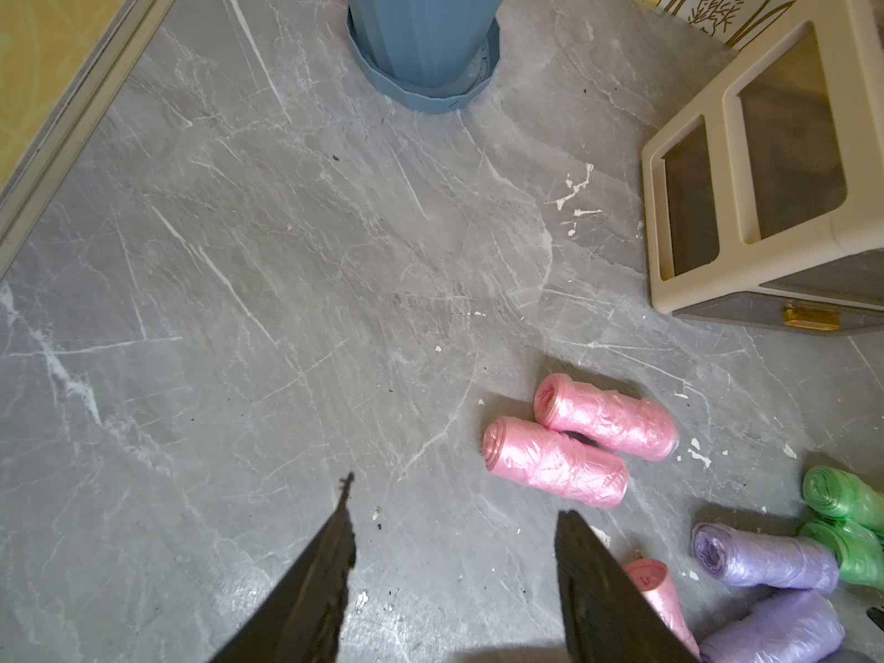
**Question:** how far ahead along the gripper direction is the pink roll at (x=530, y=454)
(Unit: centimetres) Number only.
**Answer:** 12.2

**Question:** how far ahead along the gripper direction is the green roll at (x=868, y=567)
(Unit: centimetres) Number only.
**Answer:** 11.6

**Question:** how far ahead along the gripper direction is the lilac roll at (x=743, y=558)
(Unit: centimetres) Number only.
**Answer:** 10.4

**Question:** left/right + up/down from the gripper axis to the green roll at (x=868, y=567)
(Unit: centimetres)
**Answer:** right 32.9, then down 20.5

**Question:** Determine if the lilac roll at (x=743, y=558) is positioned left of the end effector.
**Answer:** Nope.

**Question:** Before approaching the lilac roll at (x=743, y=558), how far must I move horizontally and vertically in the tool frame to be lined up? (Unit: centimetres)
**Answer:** right 21.1, then down 17.5

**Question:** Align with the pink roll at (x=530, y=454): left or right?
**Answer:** right

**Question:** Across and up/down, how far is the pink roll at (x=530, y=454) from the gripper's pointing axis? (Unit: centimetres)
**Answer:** right 5.4, then down 9.8

